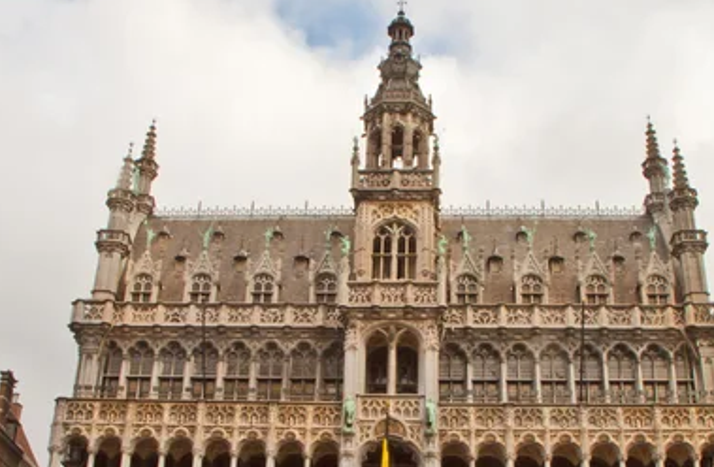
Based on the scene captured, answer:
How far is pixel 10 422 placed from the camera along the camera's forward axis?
5346cm

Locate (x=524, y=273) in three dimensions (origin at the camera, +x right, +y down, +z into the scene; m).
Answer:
(8.65, 2.09, 50.83)

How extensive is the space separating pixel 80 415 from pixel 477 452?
60.0 feet

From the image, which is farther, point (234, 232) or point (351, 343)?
point (234, 232)

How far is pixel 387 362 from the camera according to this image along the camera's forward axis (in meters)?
47.7

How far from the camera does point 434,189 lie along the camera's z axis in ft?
163

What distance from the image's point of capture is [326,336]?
49.0m

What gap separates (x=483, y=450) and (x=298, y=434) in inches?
332

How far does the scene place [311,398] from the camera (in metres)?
47.8

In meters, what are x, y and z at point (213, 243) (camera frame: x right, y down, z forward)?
(-7.94, 0.59, 55.44)

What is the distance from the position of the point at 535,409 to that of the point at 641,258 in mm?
12355

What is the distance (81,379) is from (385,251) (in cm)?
1595

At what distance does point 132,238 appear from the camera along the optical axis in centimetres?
5505

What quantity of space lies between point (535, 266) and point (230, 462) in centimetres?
1832

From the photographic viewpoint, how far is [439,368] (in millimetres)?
48448

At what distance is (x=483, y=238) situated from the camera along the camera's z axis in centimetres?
5489

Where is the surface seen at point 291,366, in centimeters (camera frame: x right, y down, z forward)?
(-324, 656, 4888)

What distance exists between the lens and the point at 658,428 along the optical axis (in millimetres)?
43836

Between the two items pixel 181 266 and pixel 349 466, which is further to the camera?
pixel 181 266

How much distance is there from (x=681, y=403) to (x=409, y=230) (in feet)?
50.1

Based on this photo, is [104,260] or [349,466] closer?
[349,466]
